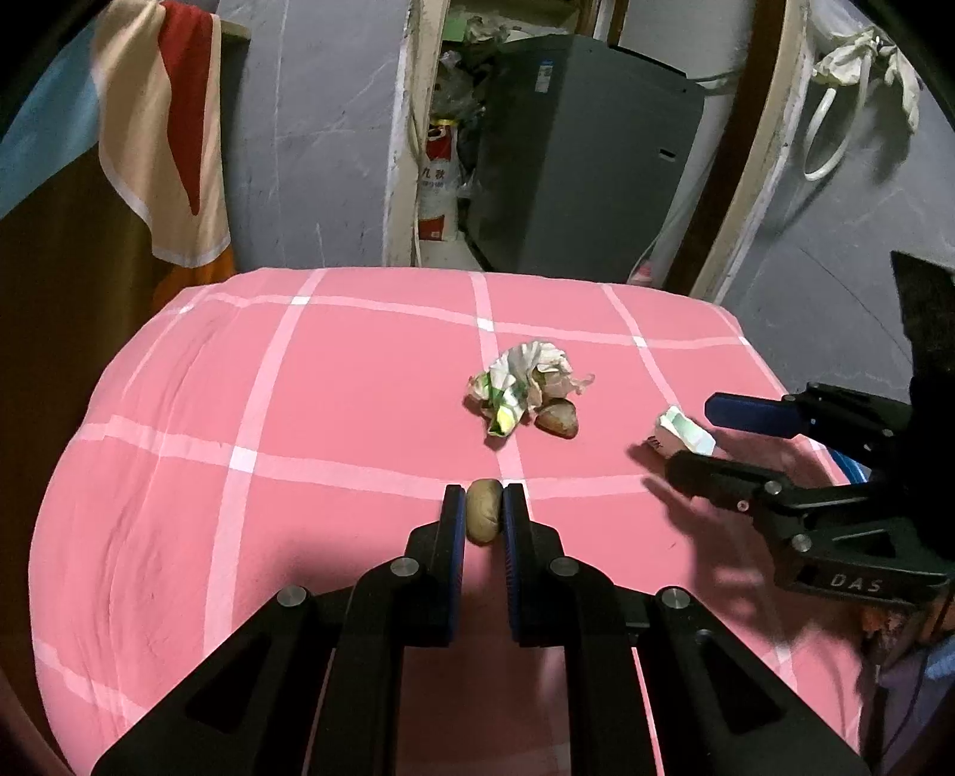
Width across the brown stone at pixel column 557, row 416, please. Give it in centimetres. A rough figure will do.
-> 2 centimeters
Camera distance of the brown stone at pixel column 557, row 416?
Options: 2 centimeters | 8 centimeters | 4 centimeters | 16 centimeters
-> 16 centimeters
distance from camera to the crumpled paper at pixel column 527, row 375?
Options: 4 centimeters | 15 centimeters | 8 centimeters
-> 15 centimeters
